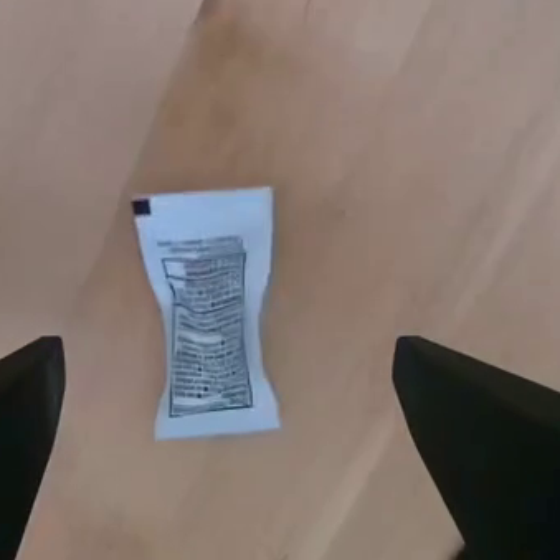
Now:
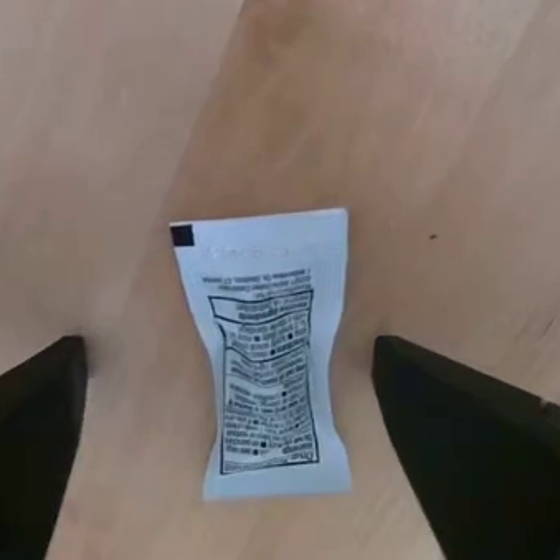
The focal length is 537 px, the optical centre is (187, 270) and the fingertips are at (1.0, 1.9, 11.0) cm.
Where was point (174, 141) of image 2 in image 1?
[138, 133]
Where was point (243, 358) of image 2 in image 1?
[189, 311]
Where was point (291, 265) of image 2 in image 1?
[228, 231]
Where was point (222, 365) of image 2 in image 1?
[172, 320]
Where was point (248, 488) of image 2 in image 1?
[194, 429]
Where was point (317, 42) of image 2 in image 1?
[250, 56]
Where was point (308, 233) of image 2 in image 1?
[241, 207]
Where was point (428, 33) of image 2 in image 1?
[333, 54]
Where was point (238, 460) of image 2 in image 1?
[185, 403]
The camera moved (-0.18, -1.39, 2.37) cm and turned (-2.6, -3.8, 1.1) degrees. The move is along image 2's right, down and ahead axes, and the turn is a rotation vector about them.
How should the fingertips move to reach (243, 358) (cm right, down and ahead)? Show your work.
In image 1: (189, 311)
Lens distortion: small
With the camera's turn undone = (189, 311) rotated by (2.6, 3.8, -1.1) degrees = (225, 286)
Disparity in y = 286 − 358 = -72 px
Pixels from centre = 286 − 270 = 16 px
Depth = (focal length × move down − pixels from centre × move ahead) ÷ disparity = (537 × (-1.39) − 16 × 2.37) ÷ (-72) = (-746.43 − 37.92) ÷ (-72) = -784.35 ÷ (-72) = 10.9 cm
Right of the camera = (x − centre x) × depth ÷ focal length = (243 − 187) × 10.9 ÷ 537 = 1.1 cm
Down from the camera = (y − centre y) × depth ÷ focal length = (358 − 270) × 10.9 ÷ 537 = 1.8 cm
Offset = (right, down, depth) − fingertips = (1.1, 1.8, 10.9) − (1.0, 1.9, 11.0) = (0.1, -0.1, -0.1) cm
Between the fingers? yes
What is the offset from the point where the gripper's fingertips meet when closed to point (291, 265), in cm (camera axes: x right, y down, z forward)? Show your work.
In image 1: (228, 231)
Lens distortion: small
With the camera's turn undone = (228, 231) rotated by (2.6, 3.8, -1.1) degrees = (263, 205)
Disparity in y = 205 − 265 = -60 px
Pixels from centre = 205 − 270 = -65 px
Depth = (focal length × move down − pixels from centre × move ahead) ÷ disparity = (537 × (-1.39) − (-65) × 2.37) ÷ (-60) = (-746.43 − (-154.05)) ÷ (-60) = -592.38 ÷ (-60) = 9.9 cm
Right of the camera = (x − centre x) × depth ÷ focal length = (291 − 187) × 9.9 ÷ 537 = 1.9 cm
Down from the camera = (y − centre y) × depth ÷ focal length = (265 − 270) × 9.9 ÷ 537 = -0.1 cm
Offset = (right, down, depth) − fingertips = (1.9, -0.1, 9.9) − (1.0, 1.9, 11.0) = (0.9, -2.0, -1.1) cm
Between the fingers? no
